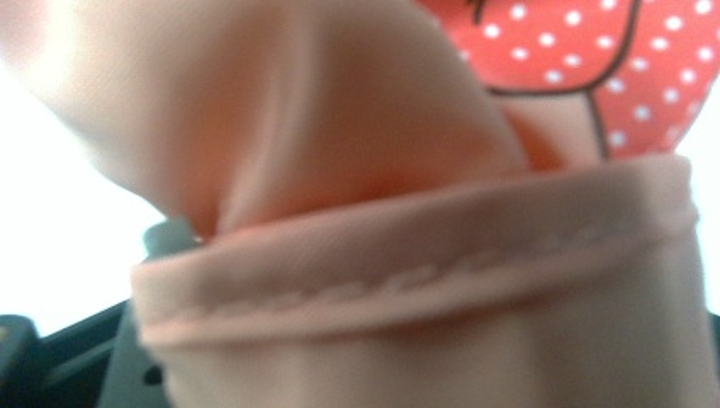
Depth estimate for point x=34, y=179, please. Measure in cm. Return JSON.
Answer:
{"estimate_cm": 11.6}
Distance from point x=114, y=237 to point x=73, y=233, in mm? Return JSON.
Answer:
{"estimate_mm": 13}
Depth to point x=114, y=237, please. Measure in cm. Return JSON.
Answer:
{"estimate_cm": 11.3}
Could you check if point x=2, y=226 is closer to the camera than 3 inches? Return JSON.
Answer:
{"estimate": false}
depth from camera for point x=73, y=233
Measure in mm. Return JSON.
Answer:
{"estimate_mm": 114}
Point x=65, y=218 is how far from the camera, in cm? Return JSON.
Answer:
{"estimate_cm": 11.5}
